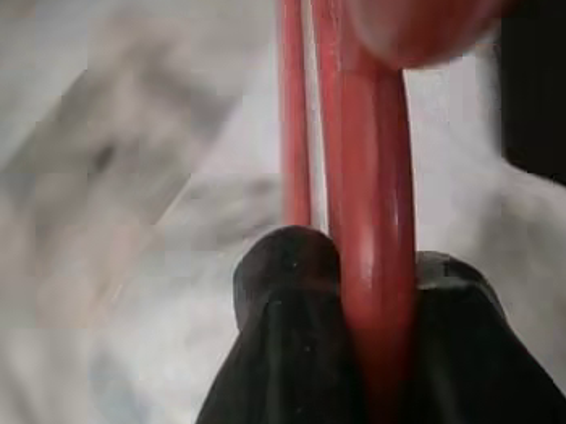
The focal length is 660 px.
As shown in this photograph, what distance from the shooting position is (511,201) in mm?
791

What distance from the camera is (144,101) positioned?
102.1 cm

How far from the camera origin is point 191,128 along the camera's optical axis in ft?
3.185

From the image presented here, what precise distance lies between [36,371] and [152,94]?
43.7 cm

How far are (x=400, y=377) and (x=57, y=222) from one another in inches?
37.50

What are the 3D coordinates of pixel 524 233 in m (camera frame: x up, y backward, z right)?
(-0.025, -0.771, 0.288)

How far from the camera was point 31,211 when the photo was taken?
0.984m

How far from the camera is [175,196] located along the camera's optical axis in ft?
3.038

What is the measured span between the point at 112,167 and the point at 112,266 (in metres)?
0.160

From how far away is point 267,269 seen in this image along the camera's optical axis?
85mm

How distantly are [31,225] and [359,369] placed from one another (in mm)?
977

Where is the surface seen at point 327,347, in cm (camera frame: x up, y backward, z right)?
(-1.4, -6.7, 0.5)

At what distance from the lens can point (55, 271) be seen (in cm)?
92.6

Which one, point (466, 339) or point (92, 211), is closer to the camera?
point (466, 339)

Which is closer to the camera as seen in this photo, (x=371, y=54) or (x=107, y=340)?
(x=371, y=54)

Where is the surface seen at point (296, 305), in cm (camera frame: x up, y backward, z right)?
(-1.0, -7.1, 0.2)

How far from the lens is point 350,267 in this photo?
0.239 feet

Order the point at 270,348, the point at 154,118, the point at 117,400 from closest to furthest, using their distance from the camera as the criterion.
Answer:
the point at 270,348
the point at 117,400
the point at 154,118

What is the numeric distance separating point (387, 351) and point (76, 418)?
0.841 meters

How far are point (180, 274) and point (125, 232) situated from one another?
0.112 meters

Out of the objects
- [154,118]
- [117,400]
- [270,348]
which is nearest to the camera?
[270,348]

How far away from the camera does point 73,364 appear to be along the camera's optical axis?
2.823ft
